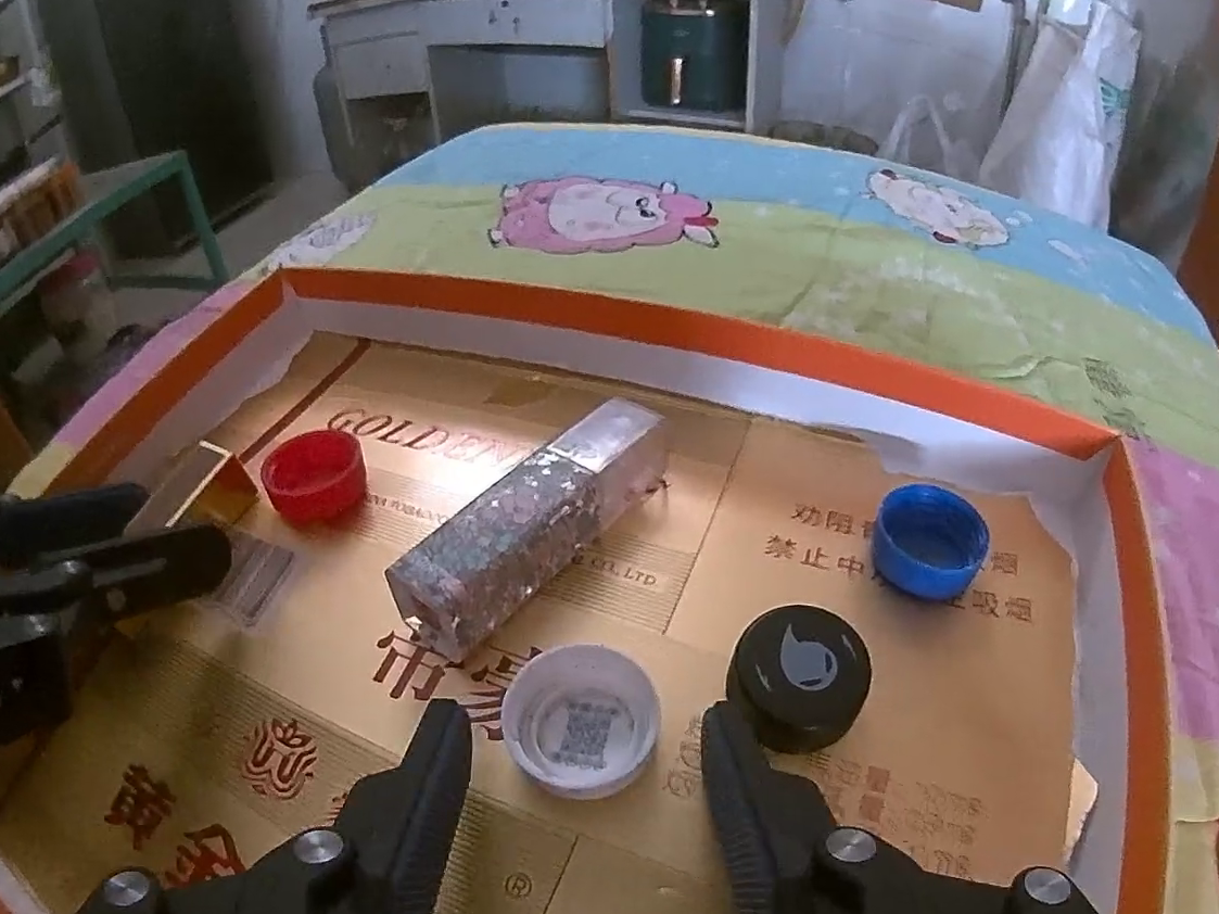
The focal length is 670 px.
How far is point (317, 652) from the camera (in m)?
0.152
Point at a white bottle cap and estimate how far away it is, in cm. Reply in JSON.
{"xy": [582, 723], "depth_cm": 13.0}
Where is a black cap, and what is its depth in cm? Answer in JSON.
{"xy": [799, 664], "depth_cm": 12.7}
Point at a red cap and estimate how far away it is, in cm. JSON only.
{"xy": [310, 479], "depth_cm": 18.4}
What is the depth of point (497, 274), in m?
0.274
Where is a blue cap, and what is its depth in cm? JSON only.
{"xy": [931, 537], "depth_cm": 15.5}
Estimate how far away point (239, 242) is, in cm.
193.6
